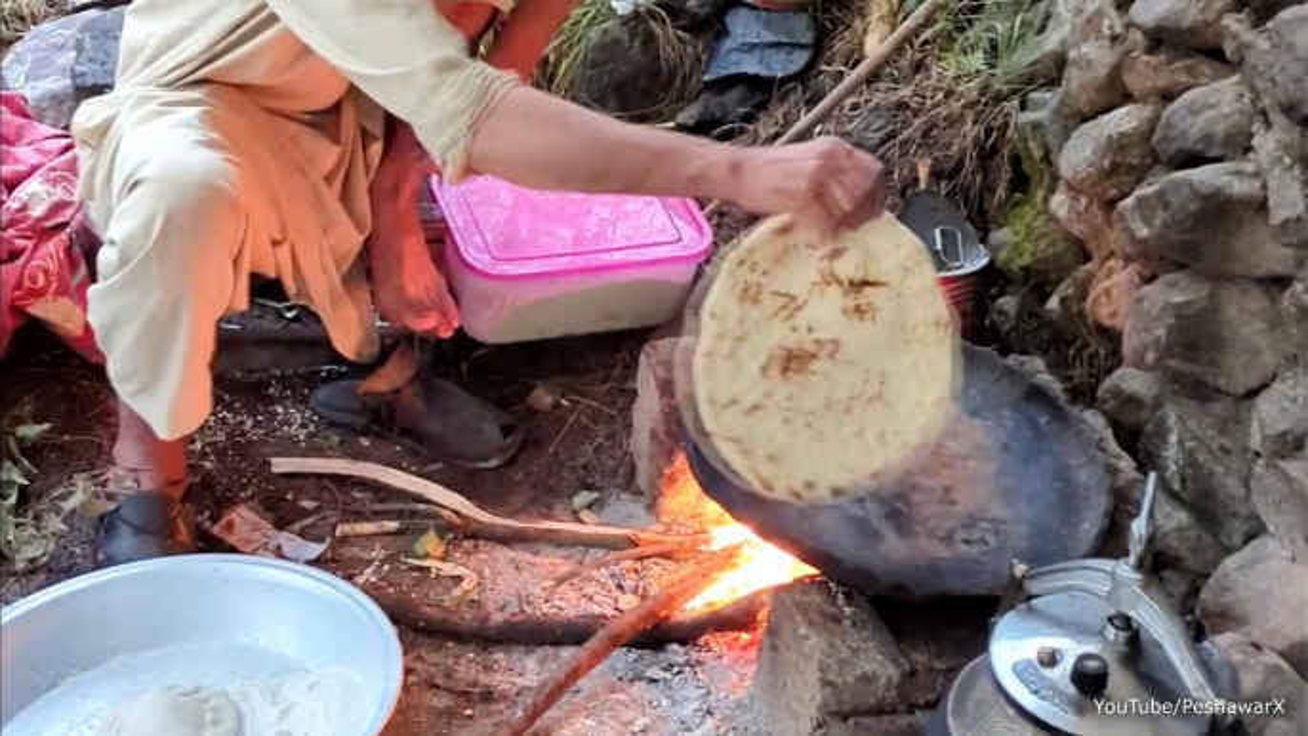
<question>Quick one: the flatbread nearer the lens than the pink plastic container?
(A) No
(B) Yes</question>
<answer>B</answer>
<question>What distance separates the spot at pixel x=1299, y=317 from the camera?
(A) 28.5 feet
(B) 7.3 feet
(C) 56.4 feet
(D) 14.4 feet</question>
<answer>B</answer>
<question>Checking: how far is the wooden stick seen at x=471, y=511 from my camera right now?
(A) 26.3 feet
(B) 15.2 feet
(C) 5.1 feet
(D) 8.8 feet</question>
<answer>D</answer>
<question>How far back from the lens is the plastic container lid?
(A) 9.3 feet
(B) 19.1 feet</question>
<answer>A</answer>
